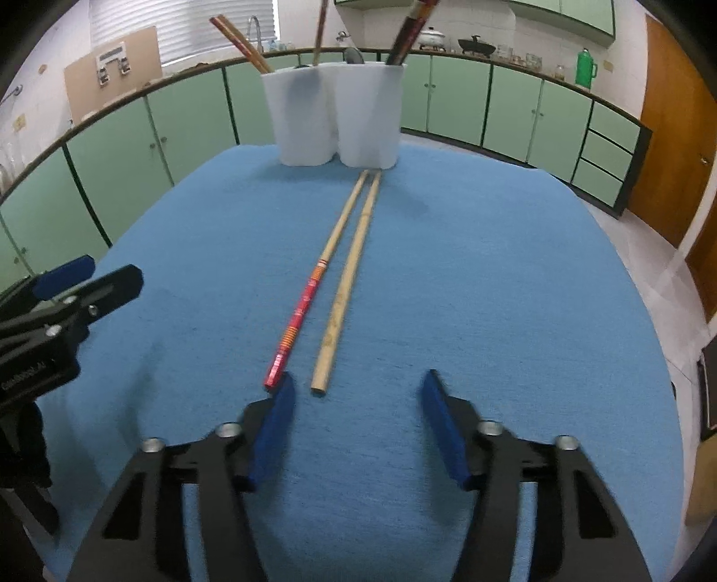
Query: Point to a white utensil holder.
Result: column 335, row 111
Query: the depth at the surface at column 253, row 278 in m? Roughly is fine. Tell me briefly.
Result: Close to 0.17 m.
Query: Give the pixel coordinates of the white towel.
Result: There isn't a white towel in this view.
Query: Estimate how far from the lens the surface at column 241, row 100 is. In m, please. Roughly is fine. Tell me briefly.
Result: Approximately 1.08 m.
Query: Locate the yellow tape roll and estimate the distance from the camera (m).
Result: I don't see a yellow tape roll.
